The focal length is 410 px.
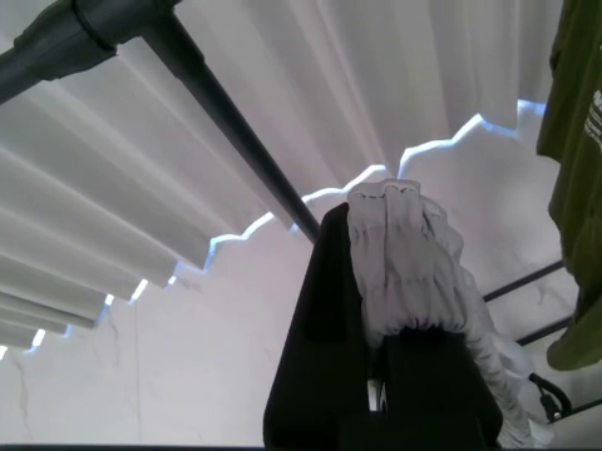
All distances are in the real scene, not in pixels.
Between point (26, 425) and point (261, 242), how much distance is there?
110.5cm

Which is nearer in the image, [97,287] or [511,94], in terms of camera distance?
[511,94]

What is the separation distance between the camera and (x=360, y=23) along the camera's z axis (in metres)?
0.979

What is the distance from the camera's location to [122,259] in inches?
56.06

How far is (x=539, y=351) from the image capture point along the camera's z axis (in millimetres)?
996

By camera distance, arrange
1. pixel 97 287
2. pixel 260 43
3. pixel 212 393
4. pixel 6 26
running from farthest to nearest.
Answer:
pixel 97 287 > pixel 212 393 > pixel 260 43 > pixel 6 26

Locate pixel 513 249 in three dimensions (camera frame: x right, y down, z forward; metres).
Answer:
(0.616, 0.071, 1.144)

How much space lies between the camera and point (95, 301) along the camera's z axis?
5.301ft

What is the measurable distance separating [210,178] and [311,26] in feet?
1.820

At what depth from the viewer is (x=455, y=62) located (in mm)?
1143

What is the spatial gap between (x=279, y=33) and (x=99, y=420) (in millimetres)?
1387

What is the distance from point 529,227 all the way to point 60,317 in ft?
5.507

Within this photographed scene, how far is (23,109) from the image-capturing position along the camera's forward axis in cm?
95.9

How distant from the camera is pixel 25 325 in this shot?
157.8cm

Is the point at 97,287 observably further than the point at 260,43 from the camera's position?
Yes

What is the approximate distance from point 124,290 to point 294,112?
969 mm

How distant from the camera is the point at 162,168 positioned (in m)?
1.215

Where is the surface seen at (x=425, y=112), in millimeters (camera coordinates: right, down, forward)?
(401, -363, 1281)

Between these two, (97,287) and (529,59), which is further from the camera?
(97,287)

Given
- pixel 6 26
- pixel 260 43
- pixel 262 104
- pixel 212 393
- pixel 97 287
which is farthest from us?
pixel 97 287

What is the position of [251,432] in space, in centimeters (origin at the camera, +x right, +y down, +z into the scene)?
(-14.5, 61.6, 120.5)

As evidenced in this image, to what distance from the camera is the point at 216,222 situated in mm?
1469

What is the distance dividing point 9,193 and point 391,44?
1.081 m
